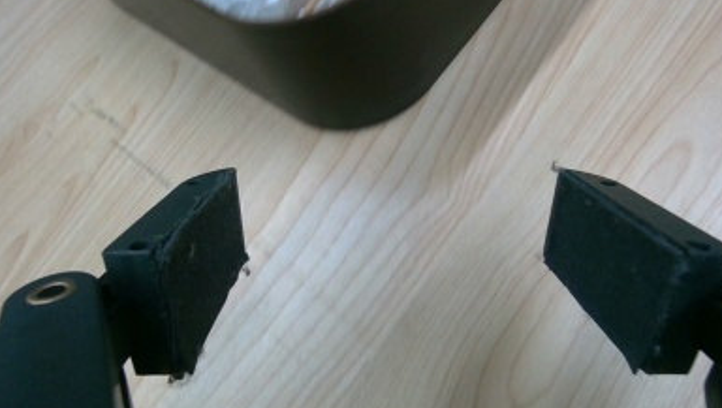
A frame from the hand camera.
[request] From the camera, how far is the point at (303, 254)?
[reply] 16.0 cm
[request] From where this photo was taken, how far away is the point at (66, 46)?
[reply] 26.2 cm
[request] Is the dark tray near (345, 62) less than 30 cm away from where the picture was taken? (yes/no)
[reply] yes
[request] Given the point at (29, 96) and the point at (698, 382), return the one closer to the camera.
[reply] the point at (698, 382)
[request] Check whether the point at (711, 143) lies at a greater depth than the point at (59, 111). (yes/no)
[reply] no
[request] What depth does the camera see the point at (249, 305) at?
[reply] 15.9 cm
